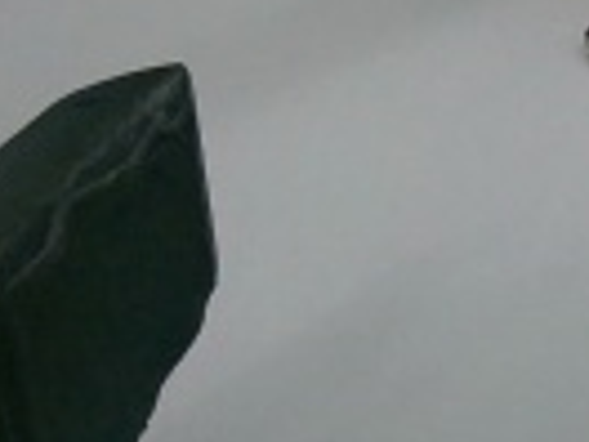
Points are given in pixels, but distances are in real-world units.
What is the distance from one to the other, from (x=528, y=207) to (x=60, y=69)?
0.123m

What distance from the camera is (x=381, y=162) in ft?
0.687

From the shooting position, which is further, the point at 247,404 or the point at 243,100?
the point at 243,100

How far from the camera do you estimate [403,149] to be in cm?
21.2

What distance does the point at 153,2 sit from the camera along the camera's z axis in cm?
27.0

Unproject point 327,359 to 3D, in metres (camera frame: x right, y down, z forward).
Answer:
(0.007, 0.024, 0.174)

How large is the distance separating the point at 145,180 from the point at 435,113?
140 mm

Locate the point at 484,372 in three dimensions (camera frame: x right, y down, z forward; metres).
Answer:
(0.033, 0.026, 0.166)

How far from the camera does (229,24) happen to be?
10.15 inches

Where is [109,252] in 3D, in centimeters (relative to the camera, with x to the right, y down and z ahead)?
(-1.4, 0.2, 8.3)

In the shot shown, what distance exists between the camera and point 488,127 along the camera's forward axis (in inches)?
8.36

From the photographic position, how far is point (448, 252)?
0.616ft

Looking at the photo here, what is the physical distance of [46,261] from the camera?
7.6 centimetres

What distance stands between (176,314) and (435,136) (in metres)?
0.129

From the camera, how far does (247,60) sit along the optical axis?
0.244 metres

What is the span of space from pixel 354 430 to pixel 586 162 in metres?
0.078

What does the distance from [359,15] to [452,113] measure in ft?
0.161

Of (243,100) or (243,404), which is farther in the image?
(243,100)

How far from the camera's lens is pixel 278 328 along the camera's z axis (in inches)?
7.12
